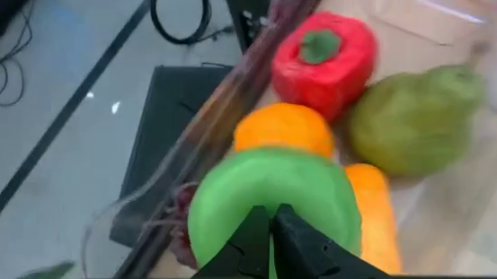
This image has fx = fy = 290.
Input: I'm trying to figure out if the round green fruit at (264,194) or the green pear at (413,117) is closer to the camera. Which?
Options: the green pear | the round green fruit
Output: the round green fruit
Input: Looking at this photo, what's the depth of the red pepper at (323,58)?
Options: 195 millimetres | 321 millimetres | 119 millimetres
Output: 195 millimetres
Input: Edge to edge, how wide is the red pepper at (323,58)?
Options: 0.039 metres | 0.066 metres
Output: 0.066 metres
